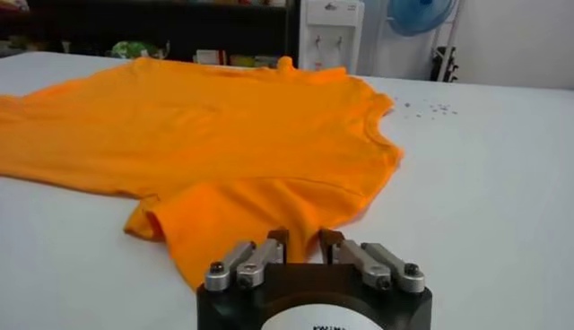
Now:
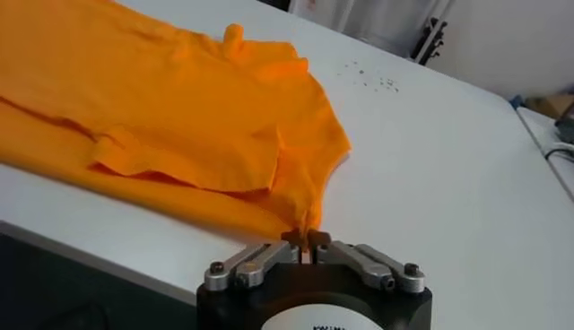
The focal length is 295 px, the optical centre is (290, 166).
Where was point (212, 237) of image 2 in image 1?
out of view
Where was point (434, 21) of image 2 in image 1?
[442, 49]
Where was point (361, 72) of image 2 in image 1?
[407, 105]
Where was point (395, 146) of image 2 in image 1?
[494, 173]
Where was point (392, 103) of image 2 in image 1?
[458, 127]
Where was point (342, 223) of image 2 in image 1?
[491, 298]
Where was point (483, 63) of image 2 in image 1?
[506, 73]
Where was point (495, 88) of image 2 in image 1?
hidden
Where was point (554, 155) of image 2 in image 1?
out of view
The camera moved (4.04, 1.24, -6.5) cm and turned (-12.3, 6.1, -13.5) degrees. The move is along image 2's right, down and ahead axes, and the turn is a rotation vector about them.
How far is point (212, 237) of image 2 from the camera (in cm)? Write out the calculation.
In image 1: out of view, so can't triangulate
Estimated depth ≈ 24.6 cm
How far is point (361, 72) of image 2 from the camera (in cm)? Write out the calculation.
In image 1: (407, 105)
Lens distortion: small
Without the rotation = (407, 105) rotated by (12.3, -6.1, 13.5) degrees = (396, 66)
Shift in x = 396 − 361 = 35 px
Pixels from centre = 396 − 290 = 106 px
Depth = (focal length × move right − pixels from centre × move ahead) / shift = (295 × 4.04 − 106 × (-6.5)) / 35 = (1191.8 − (-689)) / 35 = 1880.8 / 35 = 53.7 cm
